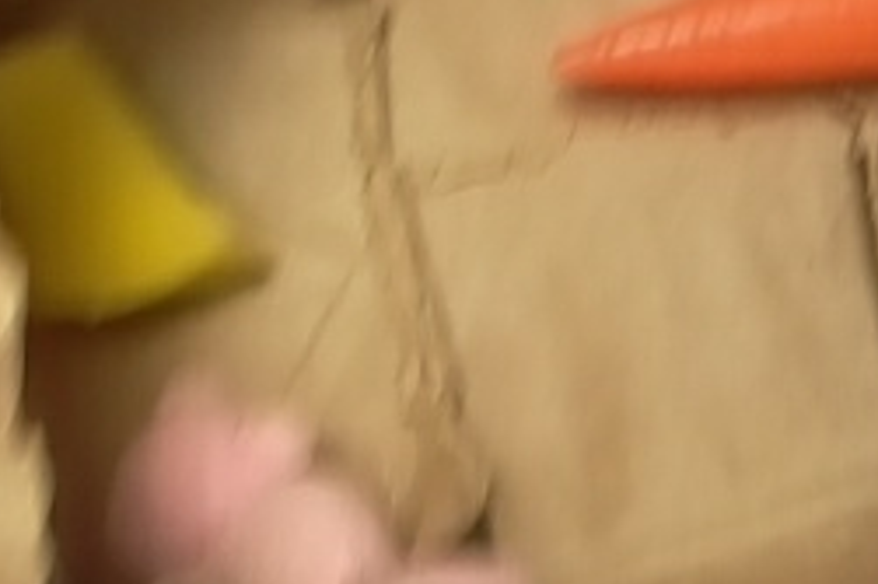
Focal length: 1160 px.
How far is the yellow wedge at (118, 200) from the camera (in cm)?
23.6
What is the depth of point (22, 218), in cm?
23.0
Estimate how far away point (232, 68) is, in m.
0.255
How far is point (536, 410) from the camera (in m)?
0.258
